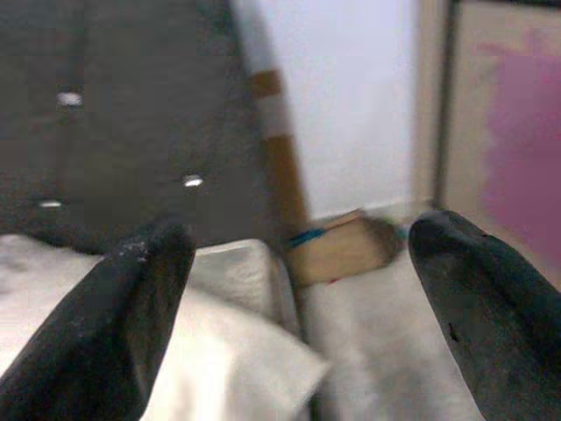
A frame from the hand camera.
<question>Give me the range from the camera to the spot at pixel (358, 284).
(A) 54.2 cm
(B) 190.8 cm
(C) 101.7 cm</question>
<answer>(C)</answer>
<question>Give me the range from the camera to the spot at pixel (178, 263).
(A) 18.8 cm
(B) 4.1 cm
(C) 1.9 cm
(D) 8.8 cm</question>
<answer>(D)</answer>
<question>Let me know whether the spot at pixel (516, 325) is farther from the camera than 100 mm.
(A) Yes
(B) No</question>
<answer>(B)</answer>
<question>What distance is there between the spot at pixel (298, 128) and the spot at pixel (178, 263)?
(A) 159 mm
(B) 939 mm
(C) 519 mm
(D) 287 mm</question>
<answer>(B)</answer>
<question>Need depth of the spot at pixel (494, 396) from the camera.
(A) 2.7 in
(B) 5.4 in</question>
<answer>(A)</answer>
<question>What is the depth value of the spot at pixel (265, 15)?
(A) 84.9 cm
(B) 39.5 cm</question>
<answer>(A)</answer>
